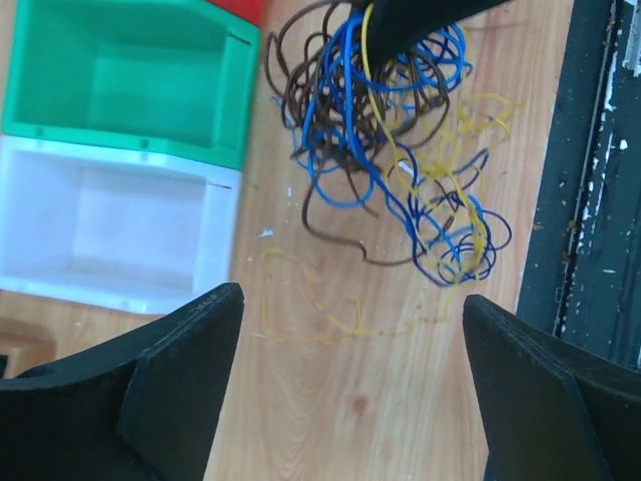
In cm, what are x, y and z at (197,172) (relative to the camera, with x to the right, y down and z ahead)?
(-9.6, -5.3, 34.8)

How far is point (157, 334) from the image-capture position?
100mm

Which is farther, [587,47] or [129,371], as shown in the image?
[587,47]

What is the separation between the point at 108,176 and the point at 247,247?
6.02 inches

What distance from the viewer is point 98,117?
42.8 cm

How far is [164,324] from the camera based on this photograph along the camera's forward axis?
108 millimetres

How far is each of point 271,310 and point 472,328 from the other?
280mm

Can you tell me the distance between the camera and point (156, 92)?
0.42 metres

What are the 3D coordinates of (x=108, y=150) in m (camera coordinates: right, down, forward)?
(-0.160, -0.068, 0.340)

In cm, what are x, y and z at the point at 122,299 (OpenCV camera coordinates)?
(-14.8, 4.4, 33.4)

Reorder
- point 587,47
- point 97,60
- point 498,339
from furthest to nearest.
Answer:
point 97,60
point 587,47
point 498,339

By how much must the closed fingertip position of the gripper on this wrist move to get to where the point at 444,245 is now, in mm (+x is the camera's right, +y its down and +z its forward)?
(96, -16, 216)

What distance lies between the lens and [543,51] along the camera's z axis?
1.150 ft

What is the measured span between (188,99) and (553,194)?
13.24 inches

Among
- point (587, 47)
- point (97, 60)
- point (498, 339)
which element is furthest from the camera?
point (97, 60)

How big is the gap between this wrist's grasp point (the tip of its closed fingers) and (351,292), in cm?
23.3

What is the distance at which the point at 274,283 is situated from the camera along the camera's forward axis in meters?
0.39

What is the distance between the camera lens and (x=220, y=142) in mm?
359

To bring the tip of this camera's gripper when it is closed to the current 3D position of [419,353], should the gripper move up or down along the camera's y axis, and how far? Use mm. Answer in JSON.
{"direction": "down", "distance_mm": 77}

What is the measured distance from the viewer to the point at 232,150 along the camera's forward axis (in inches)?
14.28

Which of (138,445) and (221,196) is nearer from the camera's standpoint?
(138,445)

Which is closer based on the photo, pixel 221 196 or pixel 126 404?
pixel 126 404

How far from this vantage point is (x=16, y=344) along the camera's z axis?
1.315 feet

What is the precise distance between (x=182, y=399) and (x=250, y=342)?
0.30m

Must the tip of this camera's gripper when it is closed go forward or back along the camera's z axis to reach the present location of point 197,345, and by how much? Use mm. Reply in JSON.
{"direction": "back", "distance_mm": 38}

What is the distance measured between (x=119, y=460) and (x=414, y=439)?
34.1 centimetres

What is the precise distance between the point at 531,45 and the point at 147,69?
13.66 inches
